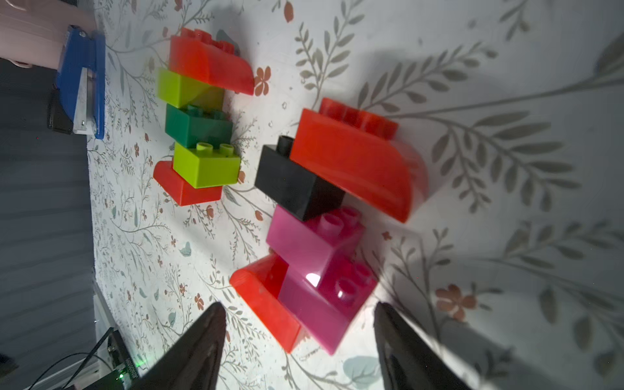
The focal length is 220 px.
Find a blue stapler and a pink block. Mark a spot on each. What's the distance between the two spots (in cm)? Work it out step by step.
Blue stapler: pixel (76, 96), depth ≈ 32.8 cm
Pink block: pixel (323, 306), depth ≈ 8.7 cm
Difference across the image ≈ 39.0 cm
Depth difference = 32.8 - 8.7 = 24.1 cm
Total distance = sqrt(difference across the image^2 + depth difference^2) = sqrt(39.0^2 + 24.1^2) = 45.8 cm
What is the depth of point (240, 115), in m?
0.152
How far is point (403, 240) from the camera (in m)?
0.095
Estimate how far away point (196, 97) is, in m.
0.146
